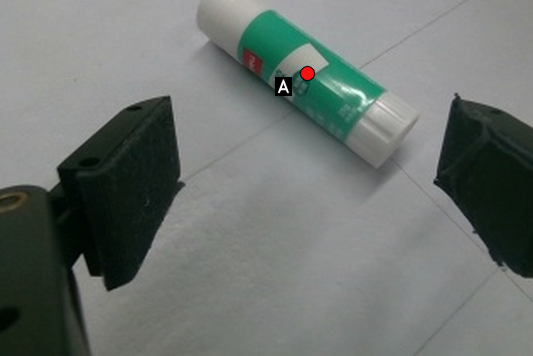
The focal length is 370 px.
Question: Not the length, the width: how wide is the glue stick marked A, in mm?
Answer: 23 millimeters

